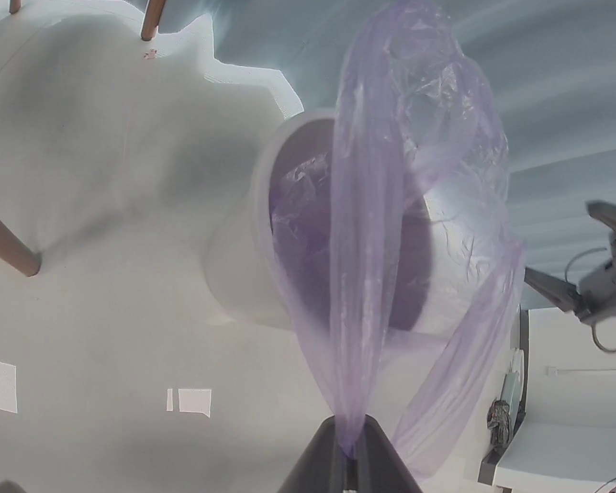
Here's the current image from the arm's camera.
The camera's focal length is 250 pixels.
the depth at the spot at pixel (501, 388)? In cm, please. 114.9 cm.
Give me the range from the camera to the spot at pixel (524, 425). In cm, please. 121.7 cm.
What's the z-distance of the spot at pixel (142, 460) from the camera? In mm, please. 210 mm.
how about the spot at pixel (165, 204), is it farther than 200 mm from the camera Yes.
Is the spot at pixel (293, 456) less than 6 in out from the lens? No.
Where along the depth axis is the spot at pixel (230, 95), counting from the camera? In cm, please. 44.0 cm.
